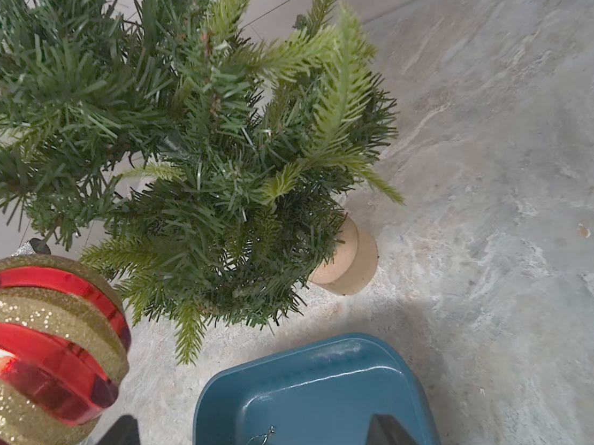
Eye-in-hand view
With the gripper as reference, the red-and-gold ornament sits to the left.
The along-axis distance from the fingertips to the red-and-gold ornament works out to 3.7 cm.
